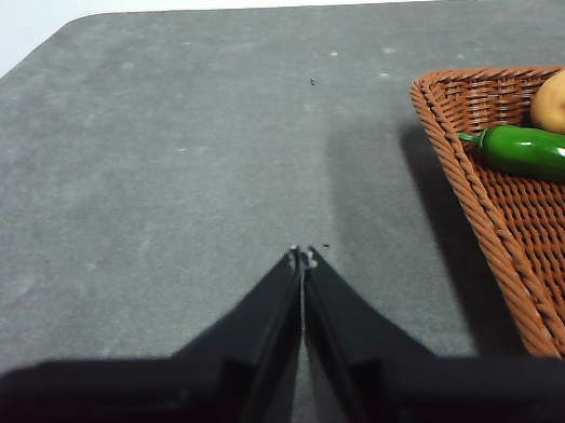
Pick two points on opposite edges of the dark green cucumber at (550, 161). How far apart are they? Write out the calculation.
Physical span: about 3.0 cm
Opposite edges: (546, 179), (557, 134)
Apparent span = sqrt((557 - 546)^2 + (179 - 134)^2) = 46 px
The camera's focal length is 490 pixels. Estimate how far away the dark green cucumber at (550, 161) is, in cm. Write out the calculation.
Distance = focal length * physical span / apparent span = 490 * 3.0 / 46 = 32.0 cm
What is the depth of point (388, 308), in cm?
26.1
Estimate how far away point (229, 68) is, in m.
0.540
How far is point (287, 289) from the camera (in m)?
0.105
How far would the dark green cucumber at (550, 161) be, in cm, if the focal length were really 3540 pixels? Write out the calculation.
Distance = focal length * physical span / apparent span = 3540 * 3.0 / 46 = 230.9 cm
